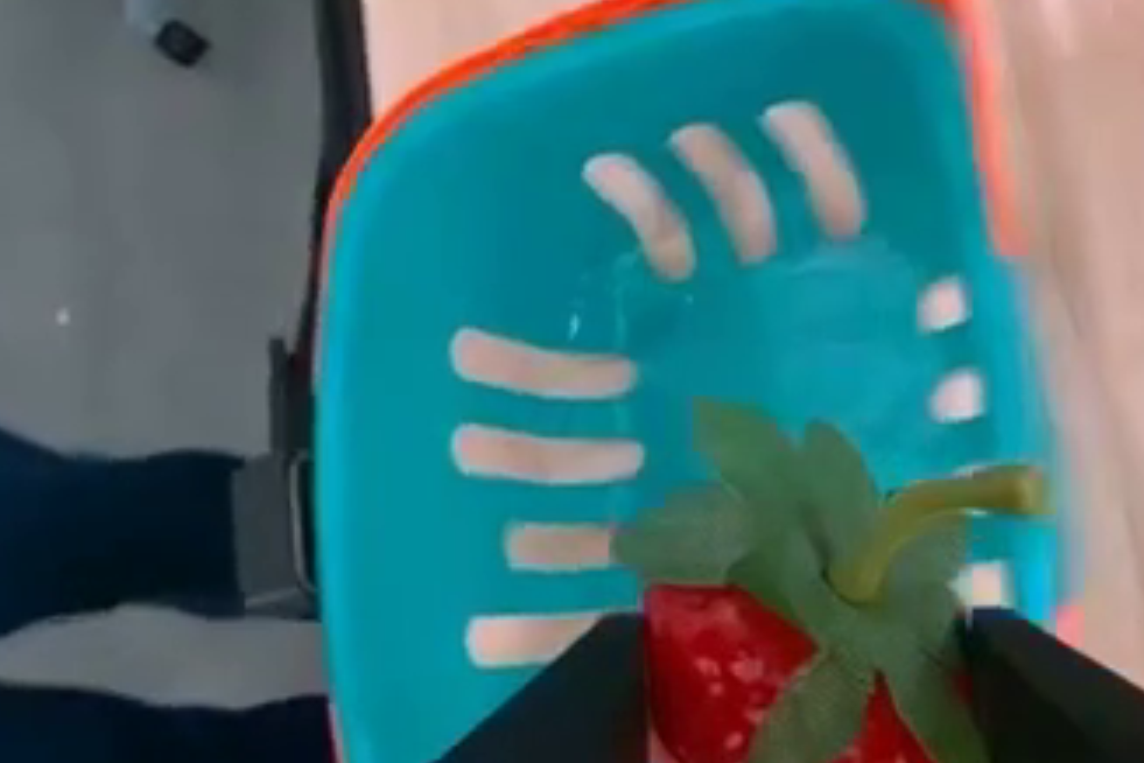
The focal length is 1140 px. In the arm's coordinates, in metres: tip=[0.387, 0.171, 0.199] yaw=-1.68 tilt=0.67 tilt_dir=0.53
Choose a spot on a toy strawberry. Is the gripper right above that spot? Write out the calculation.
Toy strawberry: at (788, 673)
Spot straight below the gripper: (823, 660)
Error right in the picture ≈ 0.001 m
Error up in the picture ≈ -0.001 m
Picture right, in the arm's axes = (cos(yaw), sin(yaw)) = (cos(-1.68), sin(-1.68)) = (-0.109, -0.994)
Picture up, in the arm's axes = (-sin(yaw), cos(yaw)) = (0.994, -0.109)
Move = error right × picture right + error up × picture up = 0.001 × (-0.109, -0.994) + (-0.001) × (0.994, -0.109) = (-0.001, -0.001) m
Target = tip + move = (0.387, 0.171) + (-0.001, -0.001) = (0.386, 0.170) m
Length of the move = √((-0.001)² + (-0.001)²) = 0.001 m
Lined up (within 0.02 m)? 0.001 < 0.02, so yes
